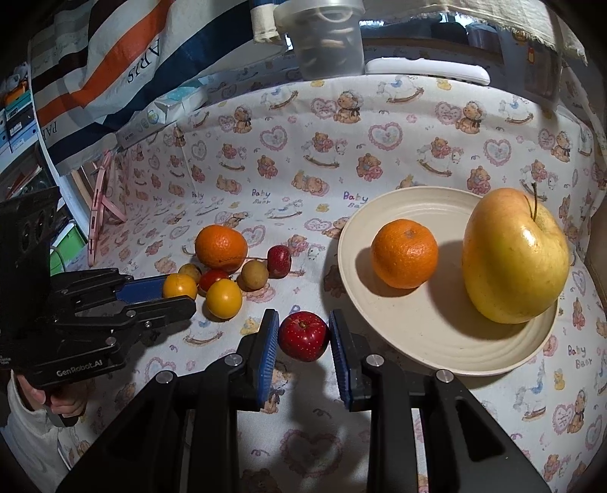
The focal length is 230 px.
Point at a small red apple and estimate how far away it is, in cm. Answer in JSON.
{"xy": [302, 336], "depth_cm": 10.8}
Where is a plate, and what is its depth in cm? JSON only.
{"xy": [436, 341], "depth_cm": 12.7}
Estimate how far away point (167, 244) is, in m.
0.284
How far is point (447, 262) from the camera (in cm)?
16.9
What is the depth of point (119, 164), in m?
0.395
